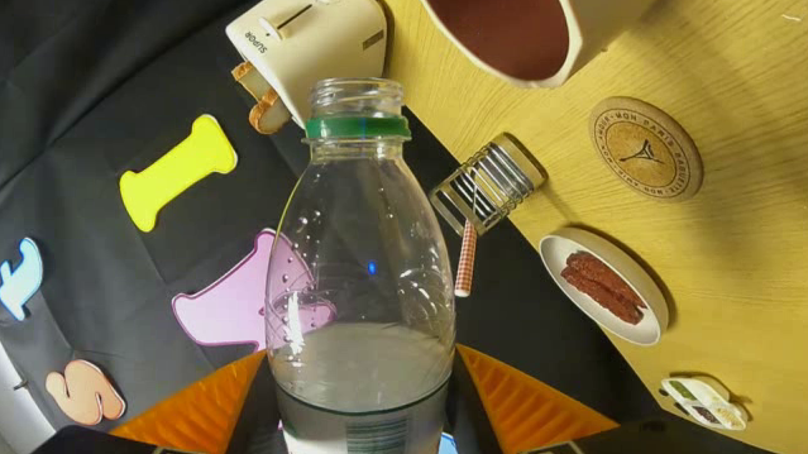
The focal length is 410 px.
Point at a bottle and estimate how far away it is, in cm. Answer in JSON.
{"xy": [361, 277], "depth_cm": 10.5}
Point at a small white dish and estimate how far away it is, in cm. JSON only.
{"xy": [568, 239], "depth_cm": 41.3}
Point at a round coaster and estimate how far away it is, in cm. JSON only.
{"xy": [641, 141], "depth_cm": 24.7}
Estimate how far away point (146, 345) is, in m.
0.746
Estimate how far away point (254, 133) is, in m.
0.822
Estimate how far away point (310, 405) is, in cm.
10.1
